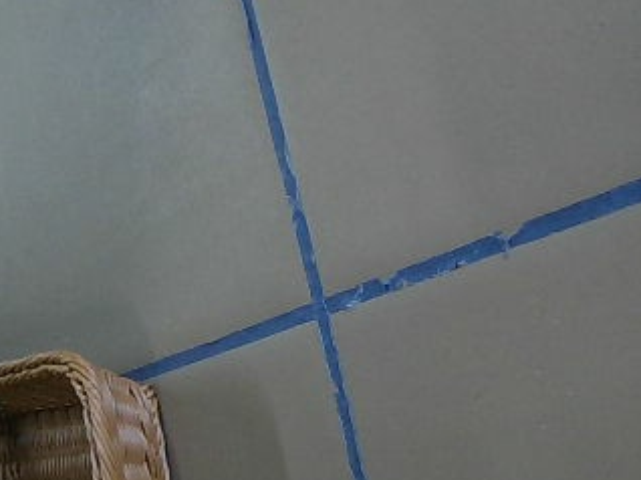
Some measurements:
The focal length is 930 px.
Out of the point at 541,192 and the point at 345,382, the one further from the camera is the point at 345,382.
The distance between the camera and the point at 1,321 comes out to 77.3 centimetres.
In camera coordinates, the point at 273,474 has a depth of 55.3 centimetres.
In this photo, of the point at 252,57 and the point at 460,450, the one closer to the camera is the point at 460,450.
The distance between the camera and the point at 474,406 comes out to 45.3 centimetres.
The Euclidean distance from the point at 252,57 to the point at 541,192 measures 21.2 centimetres.
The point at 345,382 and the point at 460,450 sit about 8.2 centimetres from each other.
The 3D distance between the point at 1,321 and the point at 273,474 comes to 32.8 centimetres.
